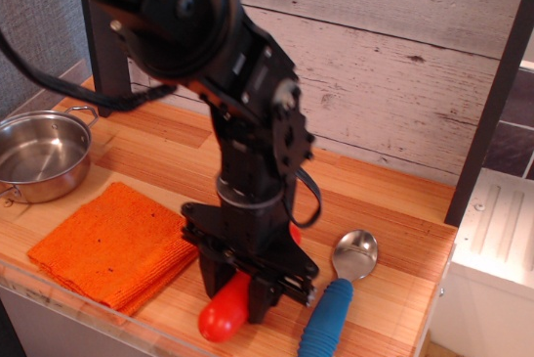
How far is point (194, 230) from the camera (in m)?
0.409
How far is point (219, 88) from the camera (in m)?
0.259
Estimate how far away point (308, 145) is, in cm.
33.8
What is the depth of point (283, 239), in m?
0.378
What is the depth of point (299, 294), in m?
0.373
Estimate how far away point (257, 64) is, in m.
0.263
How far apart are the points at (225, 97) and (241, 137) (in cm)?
6.5
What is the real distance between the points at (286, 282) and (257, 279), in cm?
1.9
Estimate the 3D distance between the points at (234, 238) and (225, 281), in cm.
6.6
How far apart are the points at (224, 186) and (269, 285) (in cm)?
7.1
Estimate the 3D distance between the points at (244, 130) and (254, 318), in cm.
13.9
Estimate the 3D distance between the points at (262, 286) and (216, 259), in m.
0.039
